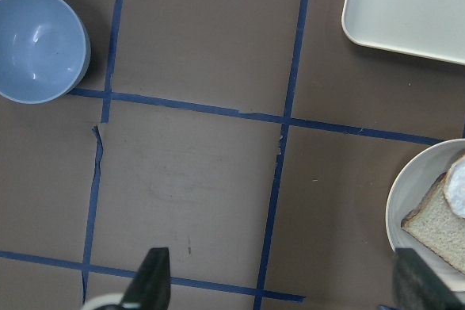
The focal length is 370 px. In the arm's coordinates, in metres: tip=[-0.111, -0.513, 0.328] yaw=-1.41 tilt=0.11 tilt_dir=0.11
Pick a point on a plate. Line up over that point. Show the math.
Plate: at (417, 175)
Spot straight below the gripper: (260, 165)
Error right in the image ≈ 0.206 m
Error up in the image ≈ -0.016 m
Image right, in the arm's axes = (cos(yaw), sin(yaw)) = (cos(-1.41), sin(-1.41)) = (0.160, -0.987)
Image up, in the arm's axes = (-sin(yaw), cos(yaw)) = (0.987, 0.160)
Move = error right × image right + error up × image up = 0.206 × (0.160, -0.987) + (-0.016) × (0.987, 0.160) = (0.017, -0.206) m
Goal = tip + move = (-0.111, -0.513) + (0.017, -0.206) = (-0.094, -0.719) m
Distance to move = √(0.017² + (-0.206)²) = 0.207 m
Lined up before moving (within 0.02 m)? 0.207 ≥ 0.02, so no
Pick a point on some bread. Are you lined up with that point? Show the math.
Bread: at (462, 240)
Spot straight below the gripper: (260, 165)
Error right in the image ≈ 0.260 m
Error up in the image ≈ -0.102 m
Image right, in the arm's axes = (cos(yaw), sin(yaw)) = (cos(-1.41), sin(-1.41)) = (0.160, -0.987)
Image up, in the arm's axes = (-sin(yaw), cos(yaw)) = (0.987, 0.160)
Move = error right × image right + error up × image up = 0.260 × (0.160, -0.987) + (-0.102) × (0.987, 0.160) = (-0.059, -0.273) m
Goal = tip + move = (-0.111, -0.513) + (-0.059, -0.273) = (-0.170, -0.786) m
Distance to move = √((-0.059)² + (-0.273)²) = 0.279 m
Lined up (within 0.02 m)? 0.279 ≥ 0.02, so no
